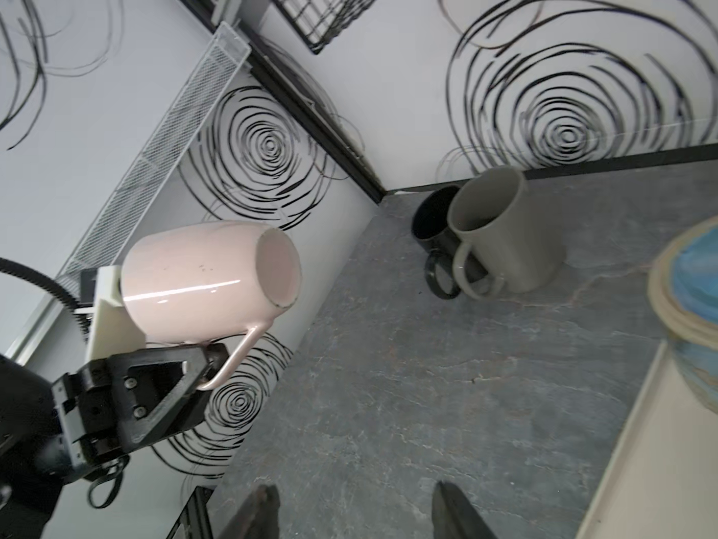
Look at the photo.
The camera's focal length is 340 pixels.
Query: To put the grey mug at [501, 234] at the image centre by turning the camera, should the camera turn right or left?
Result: Right
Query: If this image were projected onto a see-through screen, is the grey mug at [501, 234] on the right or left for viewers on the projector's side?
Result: Right
